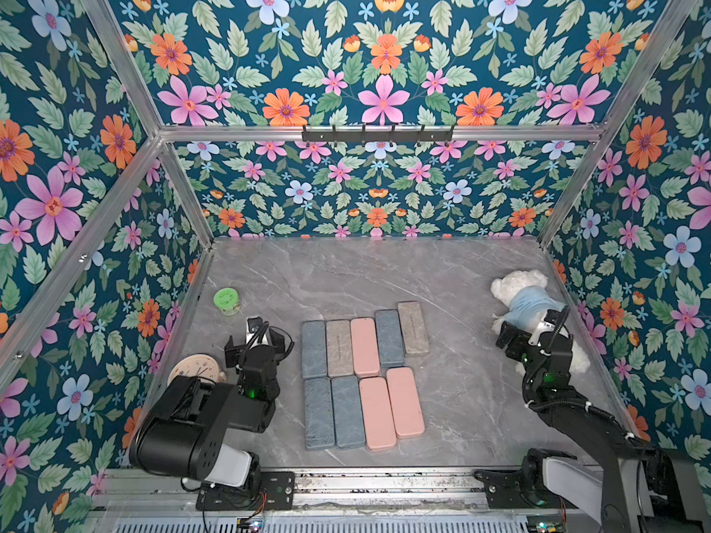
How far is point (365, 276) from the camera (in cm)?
112.1
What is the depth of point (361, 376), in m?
0.90
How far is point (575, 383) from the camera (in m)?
0.91
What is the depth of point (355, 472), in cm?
77.9
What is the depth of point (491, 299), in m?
1.06
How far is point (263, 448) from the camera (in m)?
0.81
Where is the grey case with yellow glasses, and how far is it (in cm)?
(346, 392), 85.8 cm
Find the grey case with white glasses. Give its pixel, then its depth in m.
(320, 432), 0.802 m
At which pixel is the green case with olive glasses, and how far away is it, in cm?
(389, 337), 94.8 cm
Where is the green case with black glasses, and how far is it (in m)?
(414, 334), 0.959 m
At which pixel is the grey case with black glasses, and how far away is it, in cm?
(338, 332), 96.0 cm
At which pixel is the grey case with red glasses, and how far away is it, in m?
(313, 349), 0.930 m
